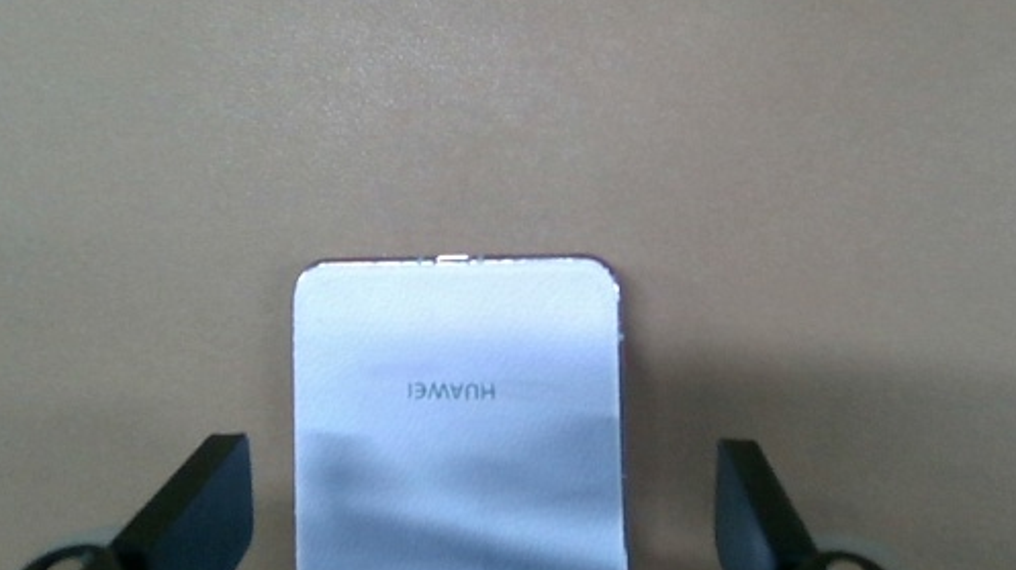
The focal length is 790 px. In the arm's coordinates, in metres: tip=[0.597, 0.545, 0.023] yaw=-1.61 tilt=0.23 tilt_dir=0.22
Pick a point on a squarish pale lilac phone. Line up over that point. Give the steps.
Squarish pale lilac phone: pixel (458, 450)
Where the gripper would land: (497, 445)
Error right in the image ~ -0.009 m
Error up in the image ~ -0.001 m
Image right, in the arm's axes = (cos(yaw), sin(yaw)) = (cos(-1.61), sin(-1.61)) = (-0.039, -0.999)
Image up, in the arm's axes = (-sin(yaw), cos(yaw)) = (0.999, -0.039)
Move = error right * image right + error up * image up = -0.009 * (-0.039, -0.999) + (-0.001) * (0.999, -0.039) = (-0.001, 0.009) m
Target = tip + move = (0.597, 0.545) + (-0.001, 0.009) = (0.596, 0.554) m
Length of the move = sqrt((-0.001)**2 + 0.009**2) = 0.009 m
Lined up before moving (within 0.02 m)? 0.009 < 0.02, so yes
